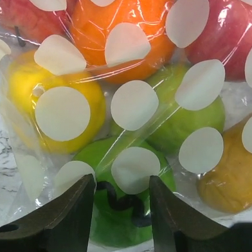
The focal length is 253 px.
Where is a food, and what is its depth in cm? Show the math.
Pixel: (124, 24)
Opposite edges: (72, 38), (167, 36)
Apparent size = sqrt((167 - 72)^2 + (38 - 36)^2) = 95 px
Real size ≈ 5.3 cm
Distance = focal length * real size / apparent size = 253 * 5.3 / 95 = 14.1 cm
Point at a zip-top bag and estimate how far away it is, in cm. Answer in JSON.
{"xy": [201, 85], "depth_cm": 13.6}
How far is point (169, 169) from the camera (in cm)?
15.2
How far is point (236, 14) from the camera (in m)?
0.124
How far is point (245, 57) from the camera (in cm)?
13.2
